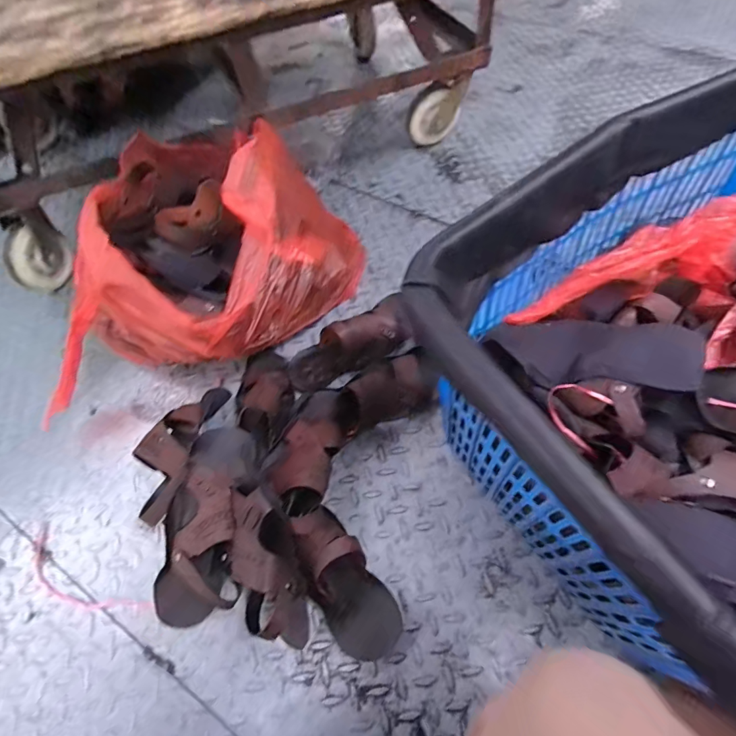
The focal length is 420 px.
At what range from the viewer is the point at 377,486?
2.232 ft

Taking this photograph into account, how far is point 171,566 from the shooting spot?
60.6 cm

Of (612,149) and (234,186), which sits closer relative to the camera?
(612,149)

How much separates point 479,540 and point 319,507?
0.808 feet

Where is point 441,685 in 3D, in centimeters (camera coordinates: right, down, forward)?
(9.4, 41.0, 54.5)

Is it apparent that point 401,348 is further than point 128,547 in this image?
Yes

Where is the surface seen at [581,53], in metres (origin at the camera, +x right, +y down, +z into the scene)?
(0.659, -0.971, 1.303)

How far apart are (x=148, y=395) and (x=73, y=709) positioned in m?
0.451

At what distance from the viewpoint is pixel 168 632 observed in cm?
58.9

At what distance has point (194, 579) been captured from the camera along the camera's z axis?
607 millimetres

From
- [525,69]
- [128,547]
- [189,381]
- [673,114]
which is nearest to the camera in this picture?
[673,114]

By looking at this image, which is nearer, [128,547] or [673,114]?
[673,114]

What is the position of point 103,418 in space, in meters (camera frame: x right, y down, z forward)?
(-0.477, 0.092, 0.761)

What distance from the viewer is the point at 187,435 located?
0.664 metres

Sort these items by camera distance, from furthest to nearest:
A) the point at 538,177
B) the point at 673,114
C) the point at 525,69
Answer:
the point at 525,69, the point at 673,114, the point at 538,177

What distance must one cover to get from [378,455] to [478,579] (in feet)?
0.767

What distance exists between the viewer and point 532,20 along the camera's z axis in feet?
4.646

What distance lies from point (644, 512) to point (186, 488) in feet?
1.955

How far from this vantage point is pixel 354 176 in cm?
109.7

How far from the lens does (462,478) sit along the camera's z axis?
66.9 cm

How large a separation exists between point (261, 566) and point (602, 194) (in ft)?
2.129

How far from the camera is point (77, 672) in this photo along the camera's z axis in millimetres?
571

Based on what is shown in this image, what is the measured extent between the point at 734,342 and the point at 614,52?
1.174 metres
